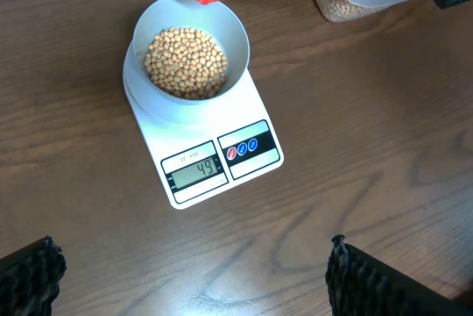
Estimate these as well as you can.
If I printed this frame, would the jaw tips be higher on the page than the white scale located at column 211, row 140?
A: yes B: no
B
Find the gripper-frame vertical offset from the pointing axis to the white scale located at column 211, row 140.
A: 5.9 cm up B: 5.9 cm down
B
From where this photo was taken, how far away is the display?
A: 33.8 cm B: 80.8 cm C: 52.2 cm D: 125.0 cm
A
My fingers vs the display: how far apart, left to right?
0.4 cm right
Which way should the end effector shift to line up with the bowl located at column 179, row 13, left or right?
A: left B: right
A
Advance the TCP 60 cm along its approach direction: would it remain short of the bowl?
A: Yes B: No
B
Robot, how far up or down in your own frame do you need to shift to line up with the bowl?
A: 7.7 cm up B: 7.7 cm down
A
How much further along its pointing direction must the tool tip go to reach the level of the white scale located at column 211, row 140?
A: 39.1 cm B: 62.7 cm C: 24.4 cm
C
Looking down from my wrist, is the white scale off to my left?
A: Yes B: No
B
